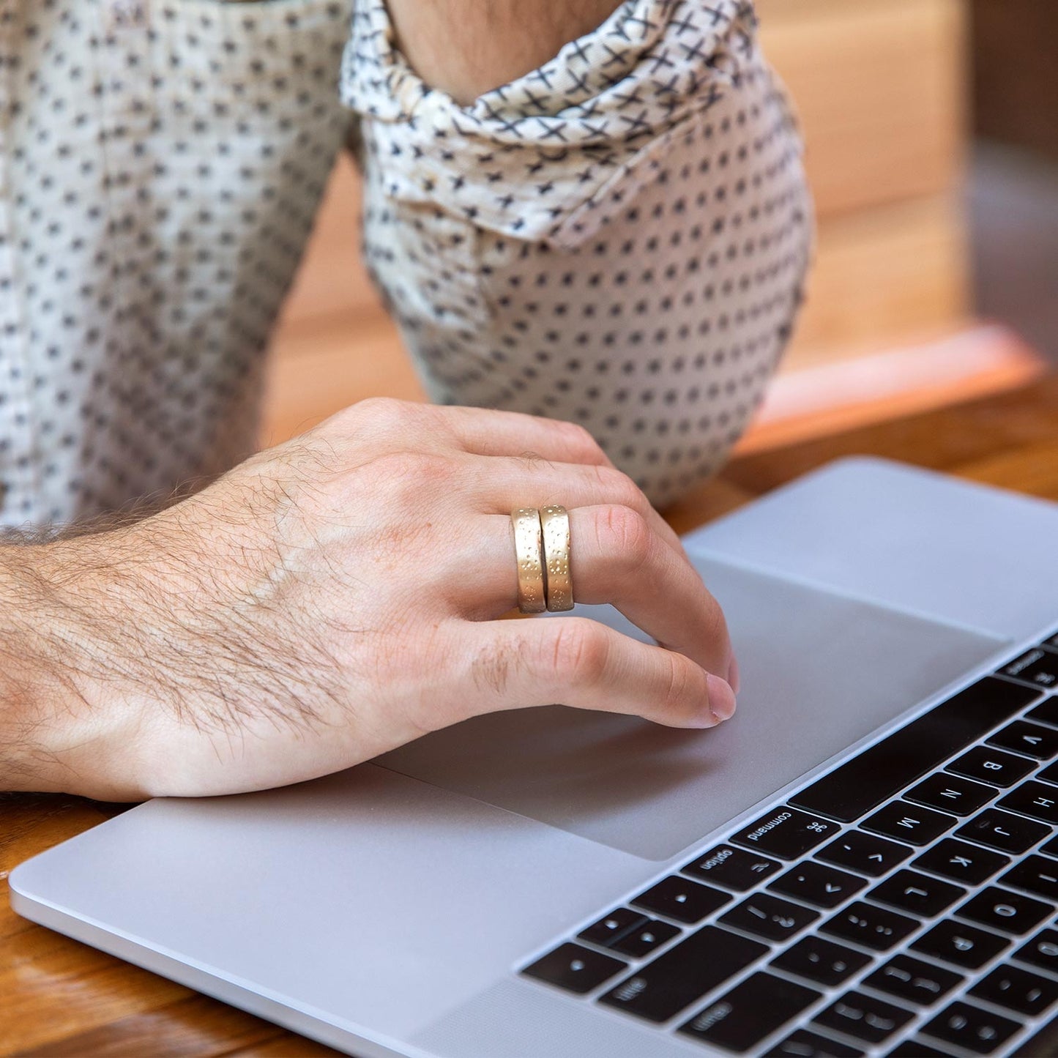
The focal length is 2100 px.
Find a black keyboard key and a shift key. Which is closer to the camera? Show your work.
Black keyboard key: pixel (913, 749), depth ~ 62.5 cm
Shift key: pixel (684, 974), depth ~ 53.3 cm
Comparison: 53.3 < 62.5
Closer to the camera: shift key
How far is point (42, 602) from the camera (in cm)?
67.3
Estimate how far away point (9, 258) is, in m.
0.842
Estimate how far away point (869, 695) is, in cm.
66.1
